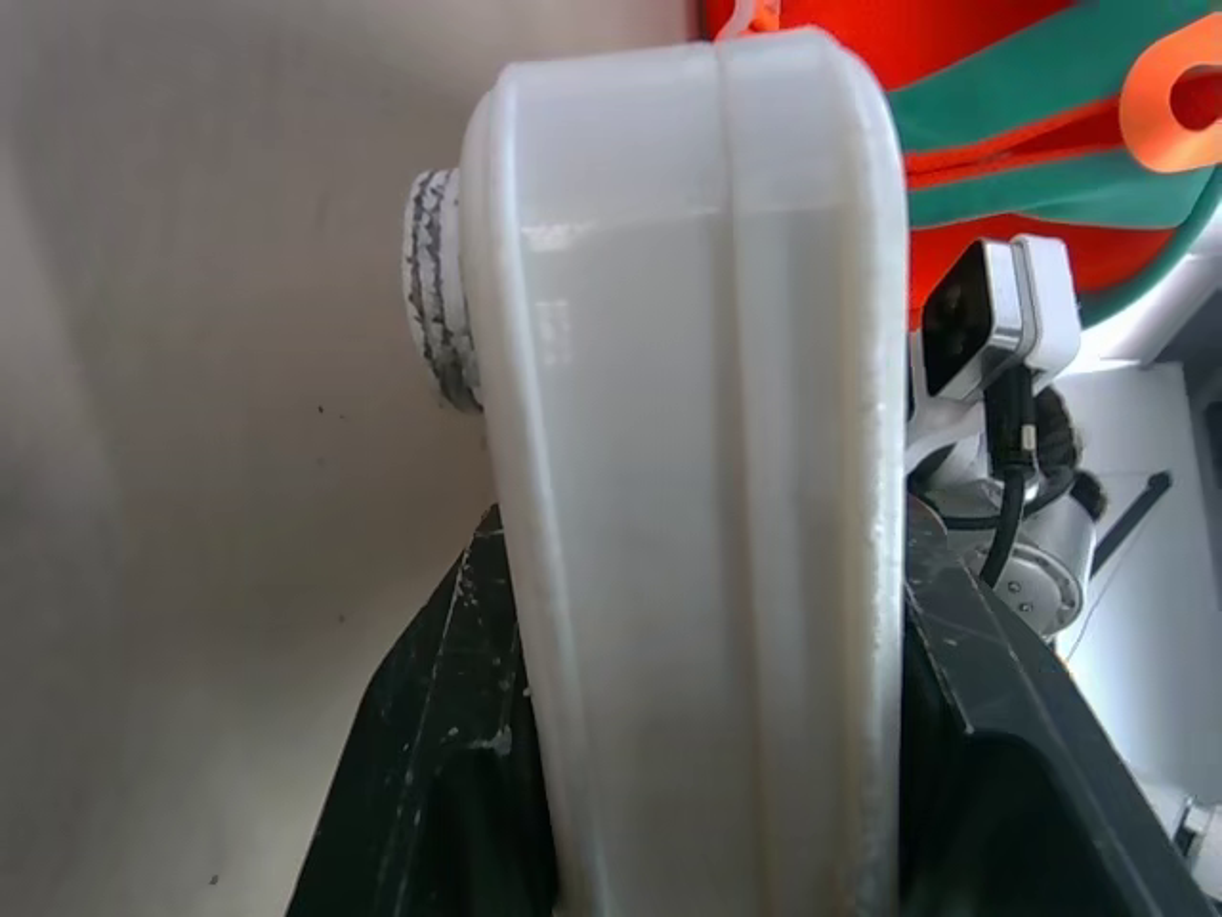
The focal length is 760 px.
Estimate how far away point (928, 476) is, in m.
0.272
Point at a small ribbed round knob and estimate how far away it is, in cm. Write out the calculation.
Location: (438, 291)
Endpoints: (424, 173), (448, 402)
Size in pixels = sqrt((448 - 424)^2 + (402 - 173)^2) = 230 px
Actual size ≈ 2.1 cm
Distance from the camera = focal length * actual size / size in pixels = 760 * 2.1 / 230 = 6.9 cm
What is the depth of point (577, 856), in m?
0.063
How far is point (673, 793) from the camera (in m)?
0.062
